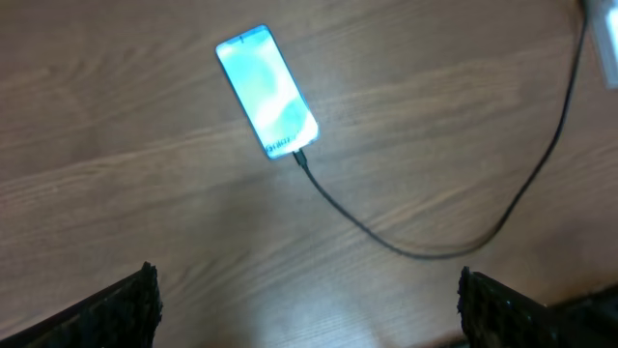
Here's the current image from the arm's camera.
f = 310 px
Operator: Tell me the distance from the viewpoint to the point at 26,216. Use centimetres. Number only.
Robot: 38.1
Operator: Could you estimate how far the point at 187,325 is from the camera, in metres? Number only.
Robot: 0.403
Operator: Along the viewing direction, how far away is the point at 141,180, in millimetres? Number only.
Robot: 394
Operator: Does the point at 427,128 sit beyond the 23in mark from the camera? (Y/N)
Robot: N.
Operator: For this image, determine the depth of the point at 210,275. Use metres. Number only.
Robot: 0.405
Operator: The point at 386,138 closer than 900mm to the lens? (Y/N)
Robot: Y.
